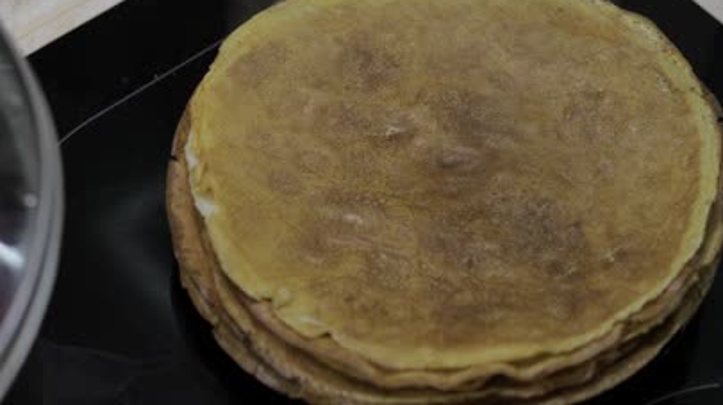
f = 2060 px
Looking through the camera, the golden brown pancake seen at (454, 165) is about 84.5cm away.
